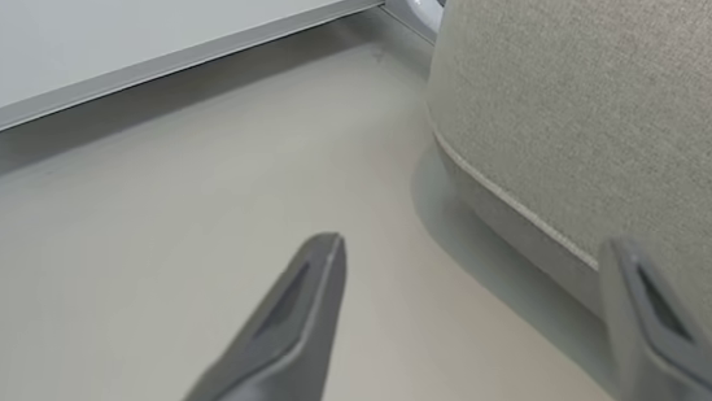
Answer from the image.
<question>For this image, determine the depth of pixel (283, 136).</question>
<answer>Estimated at 665 mm.</answer>
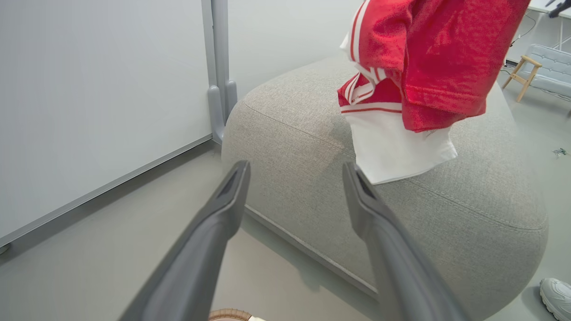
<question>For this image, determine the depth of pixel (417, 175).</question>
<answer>Estimated at 317 mm.</answer>
